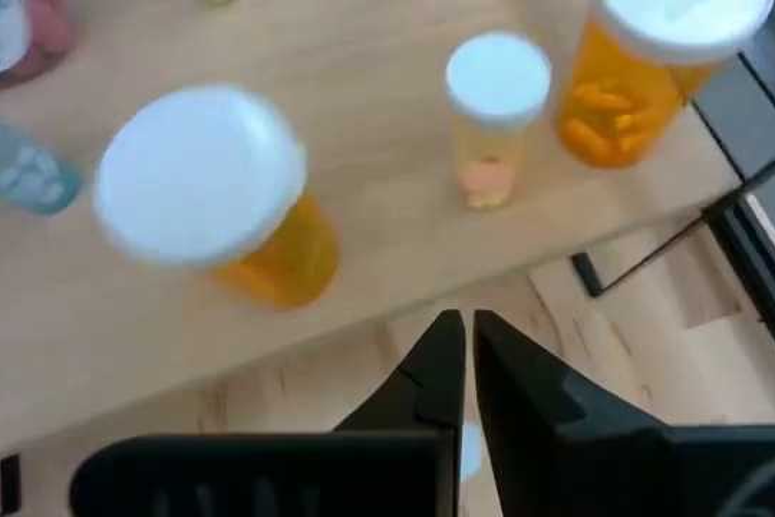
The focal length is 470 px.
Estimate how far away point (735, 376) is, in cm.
28.4
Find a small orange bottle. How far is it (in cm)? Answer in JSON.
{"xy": [656, 43], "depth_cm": 11.6}
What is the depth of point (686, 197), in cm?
17.1
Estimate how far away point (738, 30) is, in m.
0.115
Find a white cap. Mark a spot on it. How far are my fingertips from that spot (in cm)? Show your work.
Where the fingertips would meet: at (476, 334), depth: about 10.9 cm
White cap: at (203, 165), depth: about 10.6 cm
Ahead = object depth - fingertip depth = 10.6 - 10.9 = -0.3 cm
Right of the fingertips: about -6.3 cm
Down from the fingertips: about -3.9 cm
Total distance = sqrt(ahead^2 + right^2 + down^2) = sqrt((-0.3)^2 + (-6.3)^2 + (-3.9)^2) = 7.4 cm
